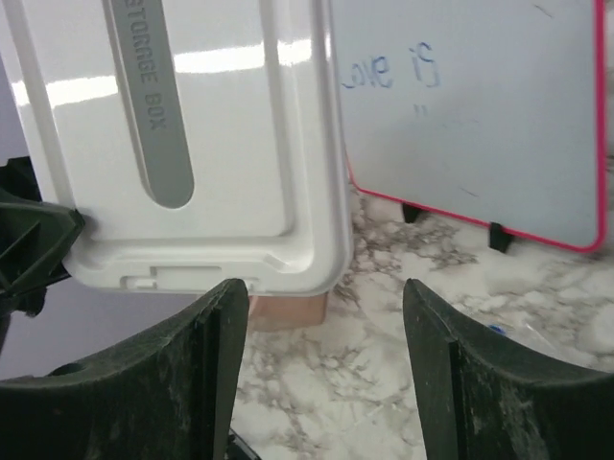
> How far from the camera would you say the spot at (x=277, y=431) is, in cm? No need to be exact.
68 cm.
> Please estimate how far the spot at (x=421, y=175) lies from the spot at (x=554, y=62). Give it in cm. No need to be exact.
23 cm.
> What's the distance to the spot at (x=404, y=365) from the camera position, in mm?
525 mm.
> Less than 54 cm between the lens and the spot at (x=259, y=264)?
Yes.
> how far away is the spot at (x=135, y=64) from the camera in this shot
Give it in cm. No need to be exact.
24 cm.
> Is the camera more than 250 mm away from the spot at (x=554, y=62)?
Yes.
